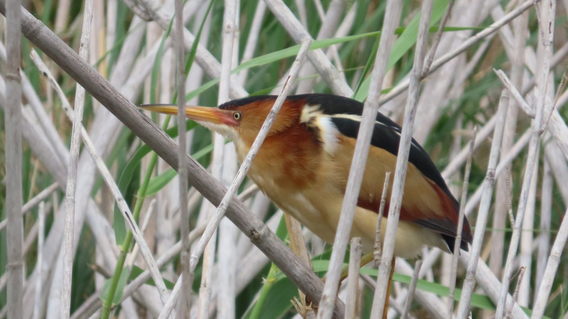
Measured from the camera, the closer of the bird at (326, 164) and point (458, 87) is the bird at (326, 164).
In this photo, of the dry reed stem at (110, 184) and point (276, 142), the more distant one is point (276, 142).
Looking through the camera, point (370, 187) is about 656 mm away.
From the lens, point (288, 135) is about 661 mm away.
